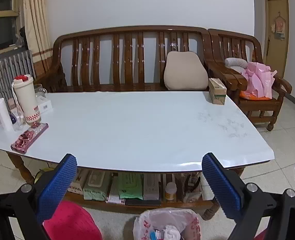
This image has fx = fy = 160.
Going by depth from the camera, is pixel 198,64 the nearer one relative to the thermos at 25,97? no
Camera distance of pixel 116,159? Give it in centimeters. 39.5 centimeters
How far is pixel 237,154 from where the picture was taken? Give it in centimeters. 38.3 centimeters
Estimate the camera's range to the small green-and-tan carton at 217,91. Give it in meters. 0.598 meters
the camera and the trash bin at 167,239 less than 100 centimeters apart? yes
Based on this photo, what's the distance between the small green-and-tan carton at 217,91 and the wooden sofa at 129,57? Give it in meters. 1.114 meters
